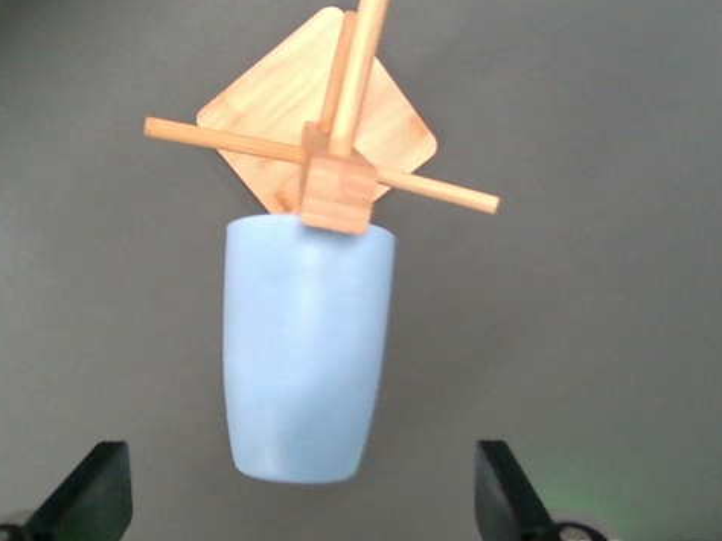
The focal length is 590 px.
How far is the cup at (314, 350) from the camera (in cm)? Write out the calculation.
Physical span: about 6.9 cm
Endpoints: (224, 342), (382, 357)
Apparent span = sqrt((382 - 224)^2 + (357 - 342)^2) = 159 px
Depth = focal length * physical span / apparent span = 590 * 6.9 / 159 = 25.6 cm
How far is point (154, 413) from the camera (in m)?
0.603
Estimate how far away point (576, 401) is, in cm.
62.2
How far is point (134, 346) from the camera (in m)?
0.583
